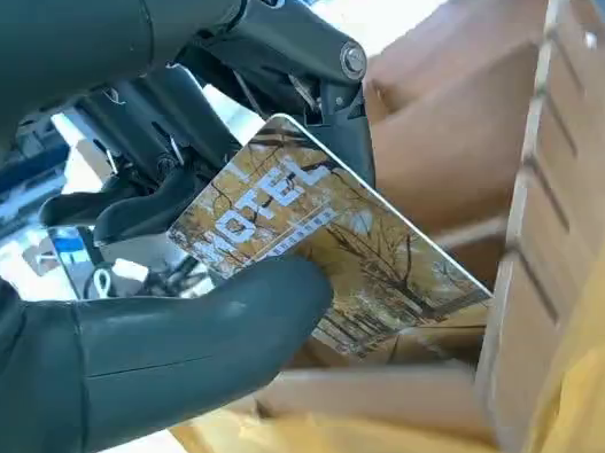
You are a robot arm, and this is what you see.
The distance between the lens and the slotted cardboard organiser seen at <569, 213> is 5.3 inches.
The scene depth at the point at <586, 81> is 6.0 inches.
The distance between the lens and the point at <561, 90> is 5.5 inches.
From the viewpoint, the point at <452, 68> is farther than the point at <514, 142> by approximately 1.5 inches.
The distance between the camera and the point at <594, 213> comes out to 5.6 inches.
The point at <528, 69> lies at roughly 6.3 inches from the camera.
